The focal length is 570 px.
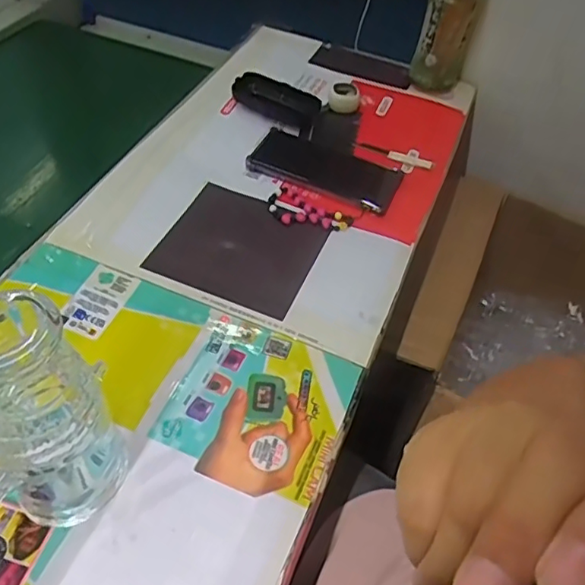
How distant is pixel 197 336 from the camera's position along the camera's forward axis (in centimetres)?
50.0

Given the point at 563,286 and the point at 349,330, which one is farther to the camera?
the point at 563,286

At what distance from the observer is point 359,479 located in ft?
1.954

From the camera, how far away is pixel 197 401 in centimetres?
45.7

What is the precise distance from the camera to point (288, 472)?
427mm

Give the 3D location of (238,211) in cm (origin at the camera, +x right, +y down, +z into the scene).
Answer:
(-5.6, -8.3, 58.9)

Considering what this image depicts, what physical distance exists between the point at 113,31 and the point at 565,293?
0.861 metres

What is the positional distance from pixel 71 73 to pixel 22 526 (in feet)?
2.242

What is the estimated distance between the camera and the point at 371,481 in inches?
23.23

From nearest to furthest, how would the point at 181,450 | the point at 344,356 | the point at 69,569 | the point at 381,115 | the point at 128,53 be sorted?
the point at 69,569 → the point at 181,450 → the point at 344,356 → the point at 381,115 → the point at 128,53

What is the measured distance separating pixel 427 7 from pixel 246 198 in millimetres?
353

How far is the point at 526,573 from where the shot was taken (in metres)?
0.139

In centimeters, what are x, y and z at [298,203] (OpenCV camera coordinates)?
(0.6, -9.5, 61.4)

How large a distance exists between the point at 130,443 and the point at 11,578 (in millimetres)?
110

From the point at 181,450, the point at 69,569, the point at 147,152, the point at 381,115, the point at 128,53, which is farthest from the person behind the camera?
the point at 128,53

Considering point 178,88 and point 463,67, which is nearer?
point 463,67

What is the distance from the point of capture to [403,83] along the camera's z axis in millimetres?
784

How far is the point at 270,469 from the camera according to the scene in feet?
1.398

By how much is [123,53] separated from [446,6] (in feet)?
1.657

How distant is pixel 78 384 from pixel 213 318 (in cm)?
19.1

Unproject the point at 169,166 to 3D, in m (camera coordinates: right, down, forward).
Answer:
(-0.141, -0.144, 0.656)

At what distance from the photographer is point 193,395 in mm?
460
